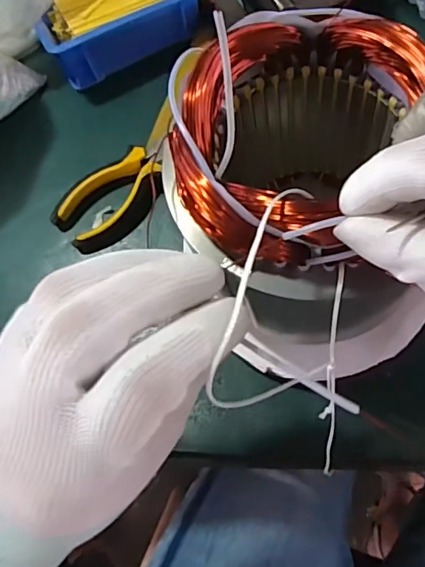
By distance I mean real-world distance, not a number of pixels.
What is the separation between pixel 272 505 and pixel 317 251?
0.346 metres

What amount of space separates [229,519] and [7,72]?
450mm

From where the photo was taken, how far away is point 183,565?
1.575ft

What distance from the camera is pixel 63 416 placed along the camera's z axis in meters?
0.155

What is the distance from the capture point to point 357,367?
32.8 cm

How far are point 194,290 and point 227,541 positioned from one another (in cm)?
38.5

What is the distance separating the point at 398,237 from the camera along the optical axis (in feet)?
0.520

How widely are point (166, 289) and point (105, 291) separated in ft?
0.062

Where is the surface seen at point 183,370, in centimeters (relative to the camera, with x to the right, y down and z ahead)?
(-0.7, 2.5, 15.5)

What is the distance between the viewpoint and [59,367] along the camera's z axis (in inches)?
6.01

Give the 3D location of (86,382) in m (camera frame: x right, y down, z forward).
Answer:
(-0.036, 0.028, 0.158)

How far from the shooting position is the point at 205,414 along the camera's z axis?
35.4cm

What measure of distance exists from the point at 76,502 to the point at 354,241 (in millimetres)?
122

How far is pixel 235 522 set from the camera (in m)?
0.482

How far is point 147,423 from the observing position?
15.5 centimetres

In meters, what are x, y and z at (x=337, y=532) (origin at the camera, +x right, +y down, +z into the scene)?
(0.132, 0.249, 0.512)

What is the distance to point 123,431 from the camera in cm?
15.2
